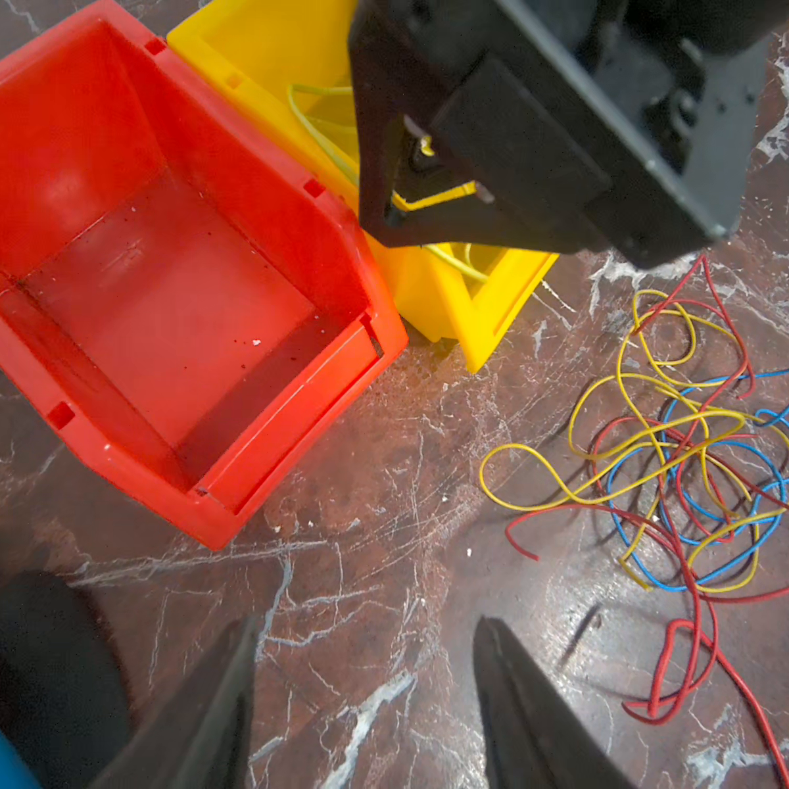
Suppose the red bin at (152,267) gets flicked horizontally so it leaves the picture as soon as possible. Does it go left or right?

Left.

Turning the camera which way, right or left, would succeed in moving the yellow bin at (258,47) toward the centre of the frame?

Left.

